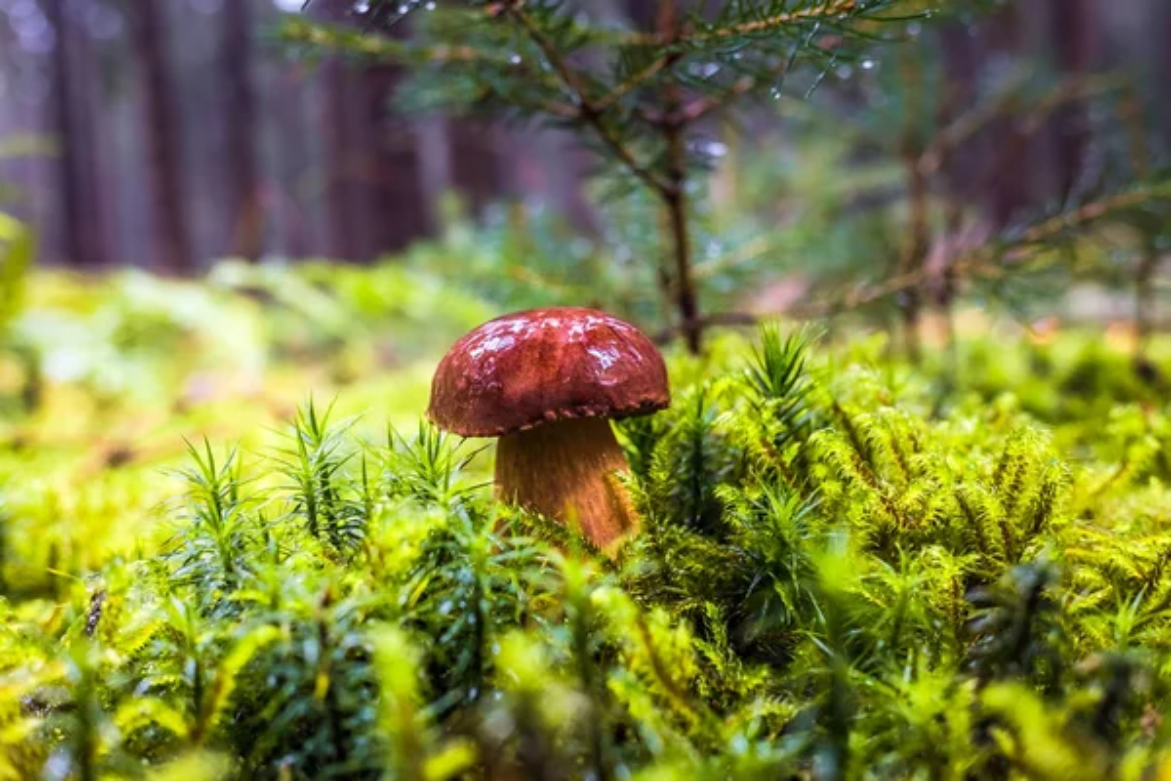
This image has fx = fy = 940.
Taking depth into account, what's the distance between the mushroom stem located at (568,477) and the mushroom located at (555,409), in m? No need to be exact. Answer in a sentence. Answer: The distance separating the mushroom stem located at (568,477) and the mushroom located at (555,409) is roughly 0.04m.
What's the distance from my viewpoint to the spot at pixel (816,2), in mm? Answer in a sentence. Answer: The depth of the spot at pixel (816,2) is 283mm.
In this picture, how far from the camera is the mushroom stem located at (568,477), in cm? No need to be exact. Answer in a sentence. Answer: The mushroom stem located at (568,477) sits 32cm from the camera.
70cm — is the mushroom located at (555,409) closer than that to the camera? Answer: Yes.
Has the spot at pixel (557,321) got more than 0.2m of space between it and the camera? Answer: Yes.
